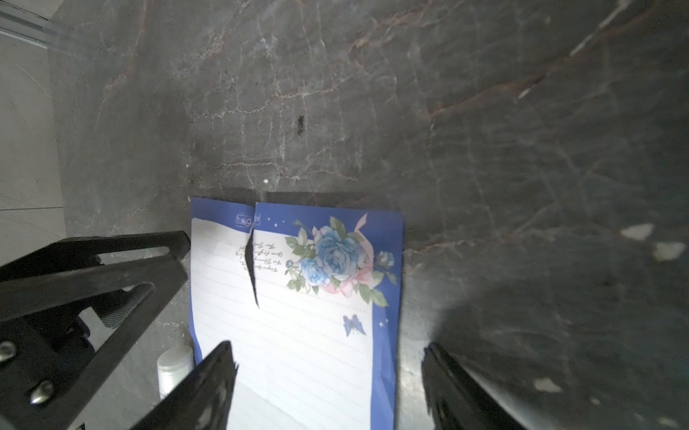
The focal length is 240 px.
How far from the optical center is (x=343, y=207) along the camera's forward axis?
119mm

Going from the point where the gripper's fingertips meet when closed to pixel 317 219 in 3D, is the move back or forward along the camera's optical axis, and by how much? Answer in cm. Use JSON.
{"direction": "forward", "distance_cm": 2.8}

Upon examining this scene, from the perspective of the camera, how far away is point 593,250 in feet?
0.24

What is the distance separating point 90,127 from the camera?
300 millimetres

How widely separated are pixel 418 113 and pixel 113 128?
12.50 inches

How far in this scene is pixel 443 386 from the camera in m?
0.08

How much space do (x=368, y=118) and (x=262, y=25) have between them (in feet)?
0.28

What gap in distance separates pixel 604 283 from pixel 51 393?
0.21 meters

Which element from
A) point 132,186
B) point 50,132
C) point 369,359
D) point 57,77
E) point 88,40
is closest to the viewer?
point 369,359

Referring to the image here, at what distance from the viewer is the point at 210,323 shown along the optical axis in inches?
7.09

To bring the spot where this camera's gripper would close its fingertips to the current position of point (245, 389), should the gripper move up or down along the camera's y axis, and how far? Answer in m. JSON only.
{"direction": "down", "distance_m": 0.067}

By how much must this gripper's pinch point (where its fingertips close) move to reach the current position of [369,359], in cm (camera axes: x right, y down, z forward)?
(2.0, 1.3, 1.9)

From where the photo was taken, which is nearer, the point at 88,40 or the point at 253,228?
the point at 253,228

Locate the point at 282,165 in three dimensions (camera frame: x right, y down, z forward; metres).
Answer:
(-0.027, -0.026, 0.137)

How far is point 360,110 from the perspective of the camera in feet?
0.36

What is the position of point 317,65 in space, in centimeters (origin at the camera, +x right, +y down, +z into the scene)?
(-0.6, -7.0, 12.0)

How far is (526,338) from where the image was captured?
3.32 inches

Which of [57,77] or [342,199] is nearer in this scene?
[342,199]

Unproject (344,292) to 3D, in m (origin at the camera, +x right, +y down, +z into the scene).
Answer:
(0.007, 0.035, 0.117)

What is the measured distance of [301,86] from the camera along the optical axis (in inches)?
4.94

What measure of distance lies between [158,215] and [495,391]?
10.32 inches

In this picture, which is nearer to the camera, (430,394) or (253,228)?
(430,394)

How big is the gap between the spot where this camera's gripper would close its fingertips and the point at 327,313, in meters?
0.03

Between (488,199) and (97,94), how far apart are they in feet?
1.30

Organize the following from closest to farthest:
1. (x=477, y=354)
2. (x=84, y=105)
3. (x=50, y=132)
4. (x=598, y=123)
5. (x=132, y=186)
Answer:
(x=598, y=123) → (x=477, y=354) → (x=132, y=186) → (x=84, y=105) → (x=50, y=132)

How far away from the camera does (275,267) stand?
0.452ft

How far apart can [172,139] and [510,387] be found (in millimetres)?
252
